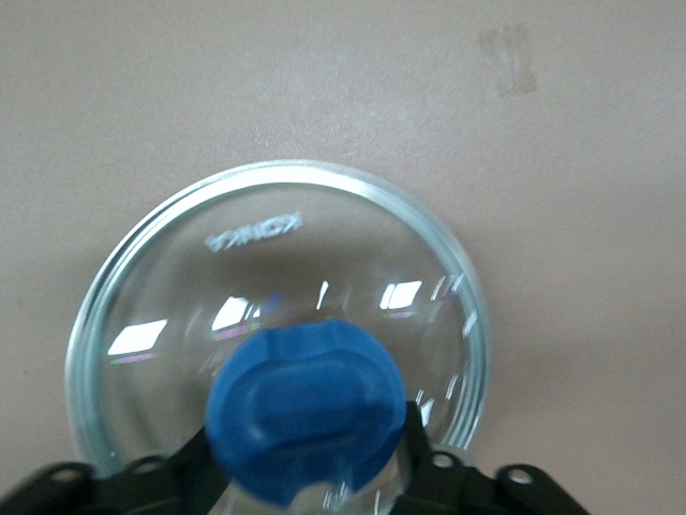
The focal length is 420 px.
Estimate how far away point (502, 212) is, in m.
0.184
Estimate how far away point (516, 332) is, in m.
0.194
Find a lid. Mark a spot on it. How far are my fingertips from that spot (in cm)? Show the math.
Where the fingertips would meet: pixel (320, 419), depth ~ 16.4 cm
Lid: pixel (277, 244), depth ~ 17.8 cm
Forward = object depth - fingertip depth = 17.8 - 16.4 = 1.4 cm
Right of the fingertips ~ -1.9 cm
Down from the fingertips ~ -7.0 cm
Distance = sqrt(forward**2 + right**2 + down**2) = sqrt(1.4**2 + (-1.9)**2 + (-7.0)**2) = 7.4 cm
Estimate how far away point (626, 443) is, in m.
0.208
